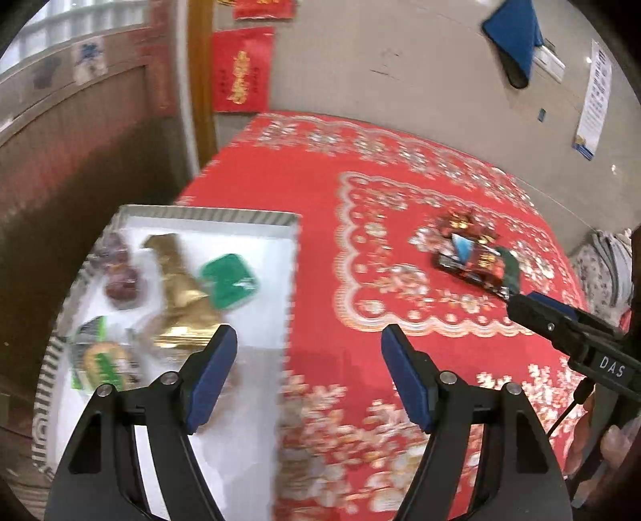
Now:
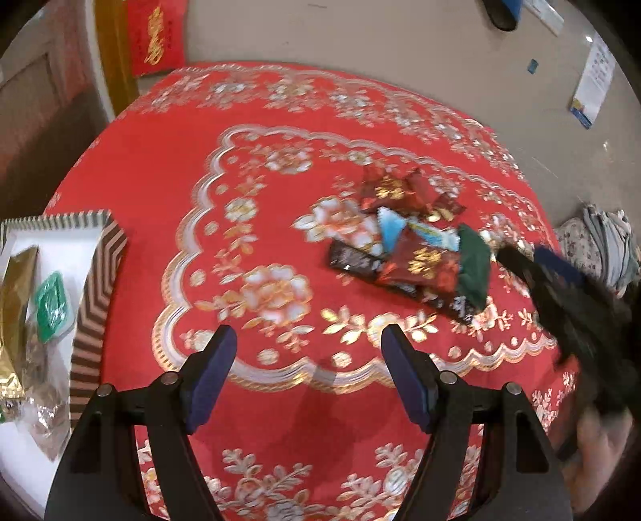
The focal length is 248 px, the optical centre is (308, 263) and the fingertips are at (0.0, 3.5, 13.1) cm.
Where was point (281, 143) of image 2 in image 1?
[383, 188]
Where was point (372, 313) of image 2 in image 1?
[460, 293]
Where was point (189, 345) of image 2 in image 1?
[363, 309]
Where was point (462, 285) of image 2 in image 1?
[505, 280]
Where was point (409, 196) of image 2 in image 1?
[470, 226]
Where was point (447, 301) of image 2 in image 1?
[499, 288]
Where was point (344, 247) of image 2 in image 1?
[441, 255]
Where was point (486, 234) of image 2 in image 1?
[514, 253]
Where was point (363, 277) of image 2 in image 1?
[453, 273]
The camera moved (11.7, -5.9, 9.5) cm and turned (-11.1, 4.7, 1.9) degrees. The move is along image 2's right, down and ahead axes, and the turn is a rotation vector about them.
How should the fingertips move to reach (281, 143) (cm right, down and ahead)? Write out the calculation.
Match in image 1: (383, 188)
Lens distortion: too large to triangulate
Depth ~ 25.9 cm
Right of the camera ~ -3.1 cm
Down from the camera ~ -13.7 cm
Offset = (right, down, depth) - fingertips = (-3.1, -13.7, 25.9) - (0.0, 3.5, 13.1) = (-3.1, -17.2, 12.8) cm
Between the fingers? no
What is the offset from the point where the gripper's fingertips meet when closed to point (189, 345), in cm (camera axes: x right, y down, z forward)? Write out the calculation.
Match in image 1: (363, 309)
Lens distortion: too large to triangulate
Depth ~ 14.8 cm
Right of the camera ~ -8.1 cm
Down from the camera ~ 5.6 cm
Offset = (right, down, depth) - fingertips = (-8.1, 5.6, 14.8) - (0.0, 3.5, 13.1) = (-8.1, 2.1, 1.7) cm
Between the fingers? no
